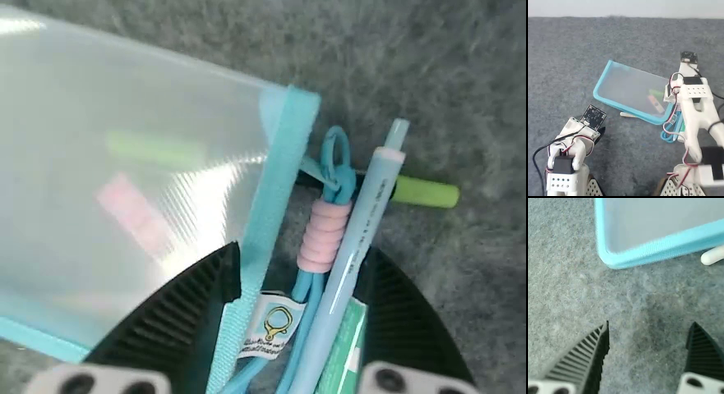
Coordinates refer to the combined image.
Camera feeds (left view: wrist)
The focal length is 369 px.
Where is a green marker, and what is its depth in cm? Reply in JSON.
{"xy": [422, 194], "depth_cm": 15.0}
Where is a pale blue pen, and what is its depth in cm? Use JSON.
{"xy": [362, 222], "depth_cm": 14.4}
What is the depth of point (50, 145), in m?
0.164
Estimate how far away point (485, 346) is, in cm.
16.8
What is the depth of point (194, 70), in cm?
15.2
